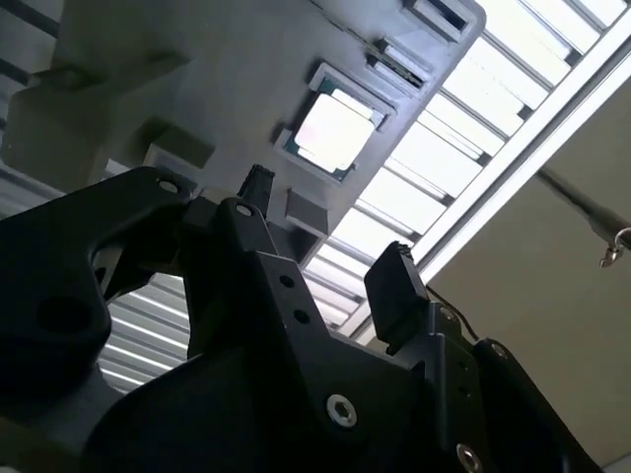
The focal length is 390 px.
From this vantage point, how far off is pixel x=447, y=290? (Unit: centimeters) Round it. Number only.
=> 138
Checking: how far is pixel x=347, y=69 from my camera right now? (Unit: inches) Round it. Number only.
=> 10
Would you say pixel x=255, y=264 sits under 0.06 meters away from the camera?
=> nope
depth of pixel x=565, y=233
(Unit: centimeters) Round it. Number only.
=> 125
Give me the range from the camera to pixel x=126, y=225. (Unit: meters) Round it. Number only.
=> 0.08
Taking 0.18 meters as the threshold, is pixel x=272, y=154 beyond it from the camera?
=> yep
